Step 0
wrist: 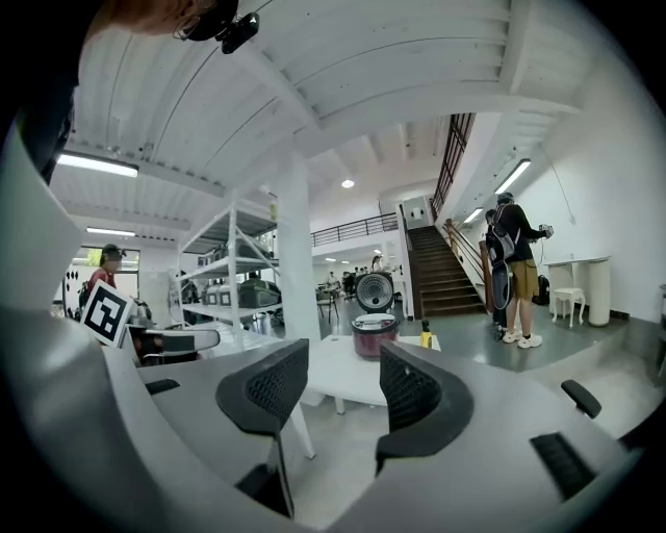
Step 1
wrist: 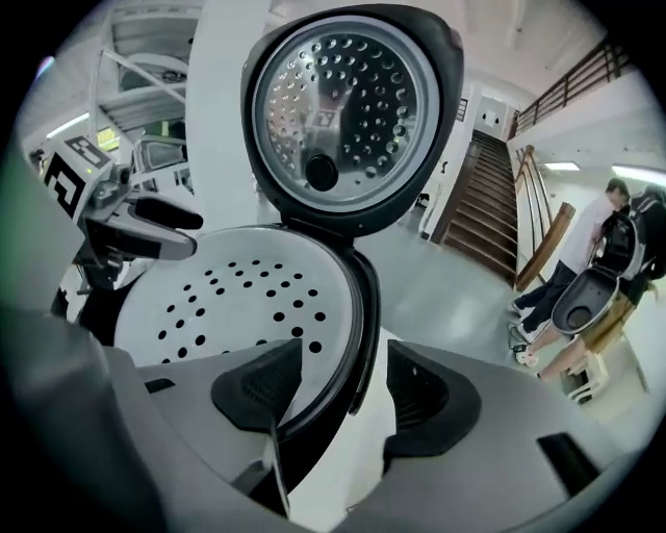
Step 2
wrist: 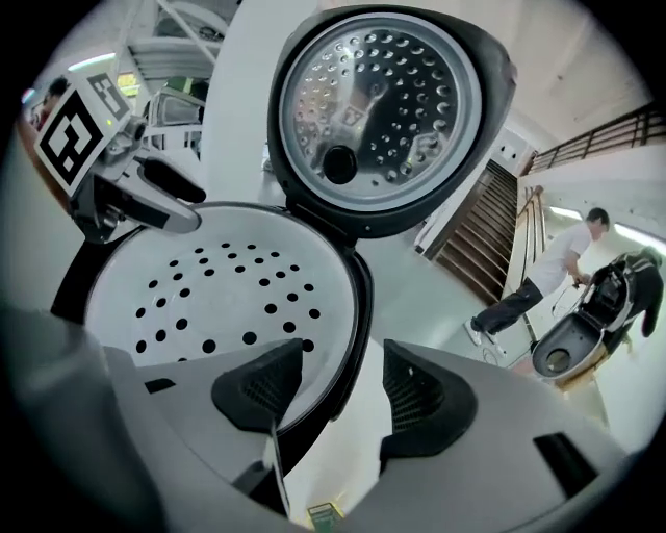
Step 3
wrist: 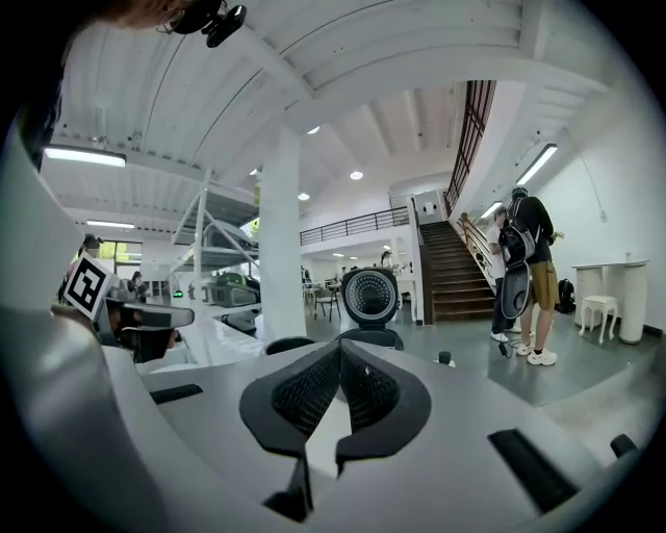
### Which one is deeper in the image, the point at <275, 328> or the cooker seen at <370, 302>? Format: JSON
{"result": "point at <275, 328>"}

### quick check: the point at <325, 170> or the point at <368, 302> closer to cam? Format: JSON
{"result": "point at <368, 302>"}

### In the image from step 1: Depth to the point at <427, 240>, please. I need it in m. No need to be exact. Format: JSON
{"result_m": 2.0}

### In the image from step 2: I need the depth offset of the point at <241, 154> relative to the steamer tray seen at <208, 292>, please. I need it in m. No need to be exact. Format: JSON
{"result_m": 0.4}

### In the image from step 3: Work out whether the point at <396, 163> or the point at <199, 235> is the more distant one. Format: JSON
{"result": "point at <396, 163>"}

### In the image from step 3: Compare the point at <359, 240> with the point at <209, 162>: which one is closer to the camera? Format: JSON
{"result": "point at <209, 162>"}

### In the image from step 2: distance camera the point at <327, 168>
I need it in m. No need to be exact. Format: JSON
{"result_m": 0.2}

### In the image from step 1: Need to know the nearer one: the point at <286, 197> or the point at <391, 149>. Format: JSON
{"result": "point at <391, 149>"}

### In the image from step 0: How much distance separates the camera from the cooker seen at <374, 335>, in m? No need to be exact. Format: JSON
{"result_m": 0.7}

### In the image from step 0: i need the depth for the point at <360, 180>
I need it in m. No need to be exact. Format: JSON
{"result_m": 6.4}

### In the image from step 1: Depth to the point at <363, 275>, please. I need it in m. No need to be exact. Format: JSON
{"result_m": 0.2}

